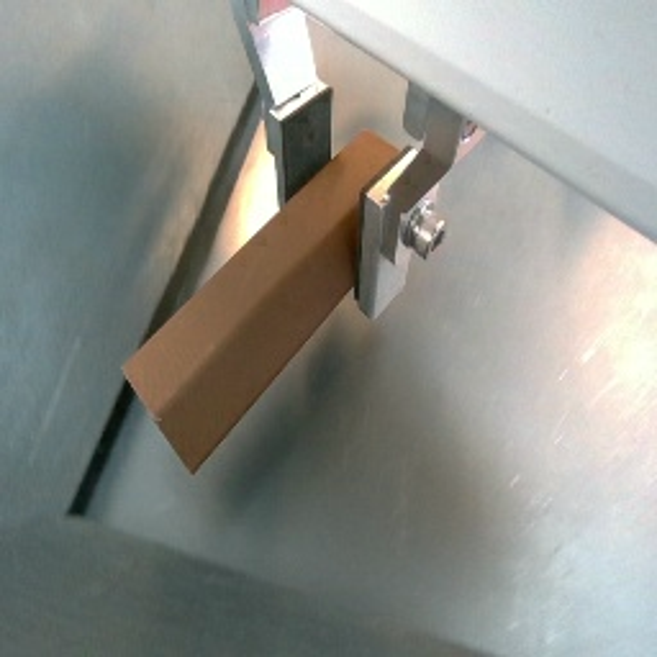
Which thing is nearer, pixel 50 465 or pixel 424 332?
pixel 50 465

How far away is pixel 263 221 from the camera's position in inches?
7.92

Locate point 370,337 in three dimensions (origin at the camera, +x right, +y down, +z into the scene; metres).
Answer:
(0.021, 0.003, 0.166)

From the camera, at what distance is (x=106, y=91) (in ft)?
0.575

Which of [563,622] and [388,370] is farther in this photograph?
[388,370]

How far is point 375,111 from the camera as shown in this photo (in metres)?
0.237

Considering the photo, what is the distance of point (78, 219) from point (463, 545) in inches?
6.52

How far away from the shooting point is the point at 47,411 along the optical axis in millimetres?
134

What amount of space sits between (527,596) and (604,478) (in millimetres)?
43

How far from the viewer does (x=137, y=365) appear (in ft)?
0.340

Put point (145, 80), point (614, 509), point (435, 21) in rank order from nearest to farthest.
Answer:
1. point (435, 21)
2. point (614, 509)
3. point (145, 80)

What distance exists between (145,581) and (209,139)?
158mm

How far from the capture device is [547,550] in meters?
0.125

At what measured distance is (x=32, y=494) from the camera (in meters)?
0.126

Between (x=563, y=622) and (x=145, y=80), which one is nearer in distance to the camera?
(x=563, y=622)

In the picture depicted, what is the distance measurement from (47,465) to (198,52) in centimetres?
17.2

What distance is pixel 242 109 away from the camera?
0.751 ft

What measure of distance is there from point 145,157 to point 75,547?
0.405ft

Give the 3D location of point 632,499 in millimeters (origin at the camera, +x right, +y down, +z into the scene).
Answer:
(102, 42, 130)

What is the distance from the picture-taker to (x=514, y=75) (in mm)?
58

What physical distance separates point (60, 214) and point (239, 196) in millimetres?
85

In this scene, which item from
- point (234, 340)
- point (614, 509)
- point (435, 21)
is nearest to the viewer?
point (435, 21)

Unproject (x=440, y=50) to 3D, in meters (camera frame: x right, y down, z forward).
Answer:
(0.019, -0.034, 0.064)
